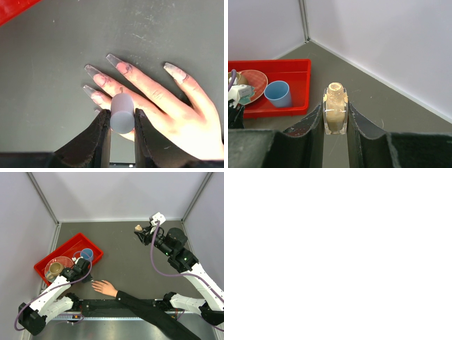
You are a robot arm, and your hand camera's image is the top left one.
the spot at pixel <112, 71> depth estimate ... 8 in
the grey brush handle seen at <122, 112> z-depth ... 5 in
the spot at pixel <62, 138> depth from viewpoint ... 9 in
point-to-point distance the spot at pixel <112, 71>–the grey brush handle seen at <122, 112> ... 3 in
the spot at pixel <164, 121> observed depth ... 9 in
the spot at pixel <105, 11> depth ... 7 in
